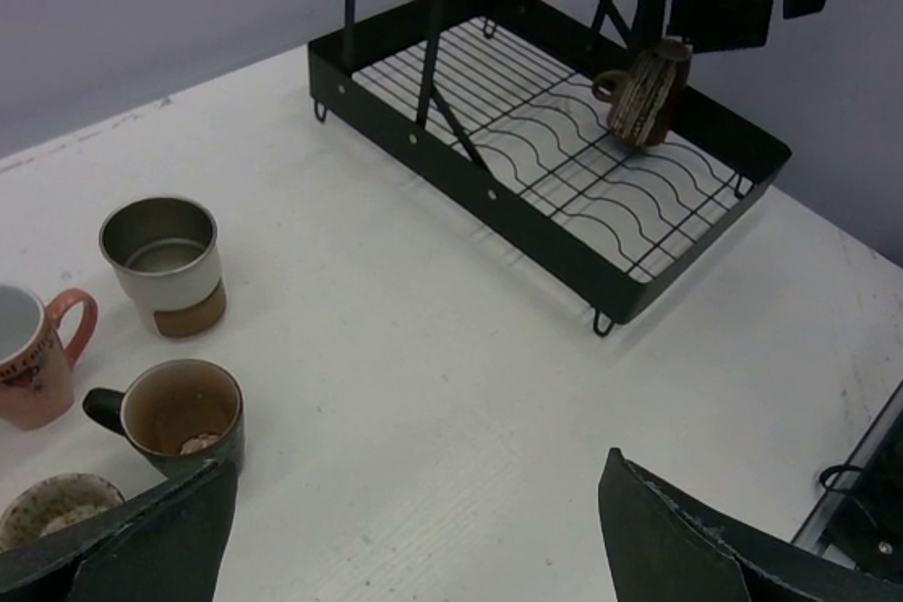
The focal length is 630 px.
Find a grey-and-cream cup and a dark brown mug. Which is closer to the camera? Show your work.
Grey-and-cream cup: at (161, 252), depth ≈ 48.3 cm
Dark brown mug: at (642, 93), depth ≈ 61.0 cm
Depths: 48.3 < 61.0
Closer to the camera: grey-and-cream cup
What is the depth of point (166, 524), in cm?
11.2
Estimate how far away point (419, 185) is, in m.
0.611
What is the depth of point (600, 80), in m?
0.656
